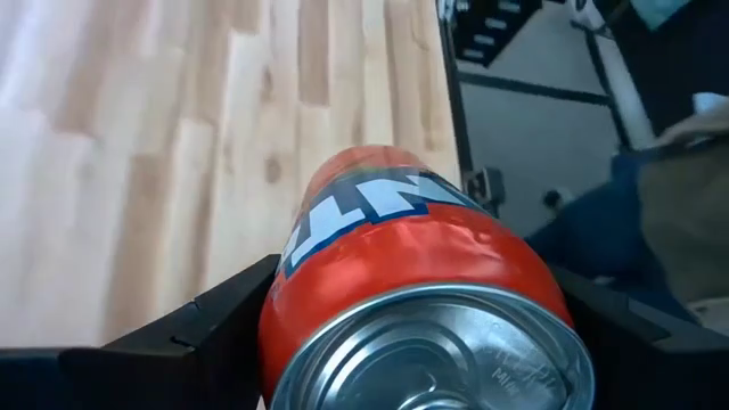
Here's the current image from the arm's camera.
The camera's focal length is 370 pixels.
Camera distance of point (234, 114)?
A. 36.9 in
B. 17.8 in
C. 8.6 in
B

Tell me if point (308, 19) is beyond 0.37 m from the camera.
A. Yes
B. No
A

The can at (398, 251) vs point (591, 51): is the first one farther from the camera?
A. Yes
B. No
B

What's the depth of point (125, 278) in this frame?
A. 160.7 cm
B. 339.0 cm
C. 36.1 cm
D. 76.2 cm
C

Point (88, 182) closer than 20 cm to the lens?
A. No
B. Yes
A

